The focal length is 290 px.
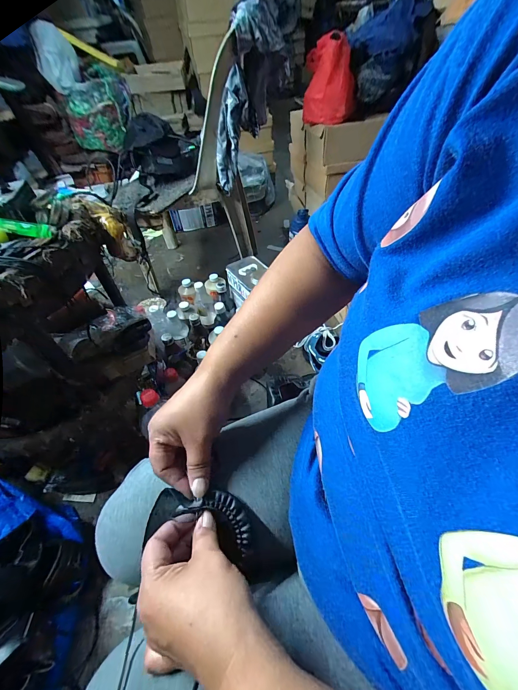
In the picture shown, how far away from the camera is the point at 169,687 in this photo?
0.212m

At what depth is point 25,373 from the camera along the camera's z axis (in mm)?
541

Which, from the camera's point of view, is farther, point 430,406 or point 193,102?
point 193,102

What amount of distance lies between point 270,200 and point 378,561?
1698 millimetres

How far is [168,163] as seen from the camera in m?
0.879

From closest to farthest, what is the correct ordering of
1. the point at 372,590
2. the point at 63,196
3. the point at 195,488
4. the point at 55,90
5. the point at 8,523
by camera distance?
the point at 372,590, the point at 195,488, the point at 63,196, the point at 8,523, the point at 55,90

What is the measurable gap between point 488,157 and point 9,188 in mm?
594

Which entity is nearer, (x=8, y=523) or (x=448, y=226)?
(x=448, y=226)

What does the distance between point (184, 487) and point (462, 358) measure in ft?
0.842

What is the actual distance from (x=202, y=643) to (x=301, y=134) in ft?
4.143

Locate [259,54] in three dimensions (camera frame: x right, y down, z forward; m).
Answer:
(0.002, -0.727, 0.724)

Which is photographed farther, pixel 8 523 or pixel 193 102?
pixel 193 102

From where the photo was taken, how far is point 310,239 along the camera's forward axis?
0.285 meters

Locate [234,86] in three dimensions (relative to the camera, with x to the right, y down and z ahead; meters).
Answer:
(-0.063, -0.658, 0.735)

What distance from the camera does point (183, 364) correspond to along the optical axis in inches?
30.93

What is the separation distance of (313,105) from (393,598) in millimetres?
1078

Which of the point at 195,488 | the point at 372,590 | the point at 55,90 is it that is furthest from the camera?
the point at 55,90

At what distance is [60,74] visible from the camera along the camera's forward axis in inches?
50.90

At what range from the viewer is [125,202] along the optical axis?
86.0 centimetres

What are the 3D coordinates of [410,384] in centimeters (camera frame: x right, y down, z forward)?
(7.4, 1.9, 14.2)

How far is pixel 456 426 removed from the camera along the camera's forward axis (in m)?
0.129

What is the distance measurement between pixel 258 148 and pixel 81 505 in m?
1.931

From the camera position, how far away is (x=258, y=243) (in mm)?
1386
